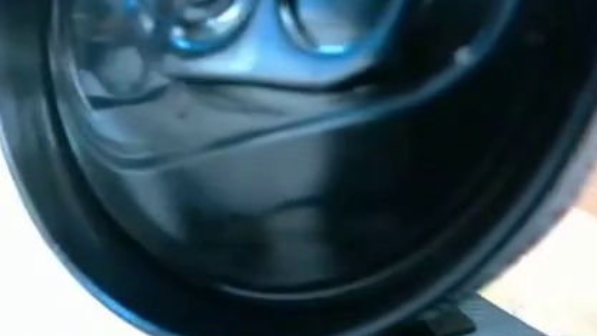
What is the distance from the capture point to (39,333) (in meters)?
0.340

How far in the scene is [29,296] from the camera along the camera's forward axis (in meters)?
0.344

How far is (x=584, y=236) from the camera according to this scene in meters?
0.157

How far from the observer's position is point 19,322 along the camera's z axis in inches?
13.88
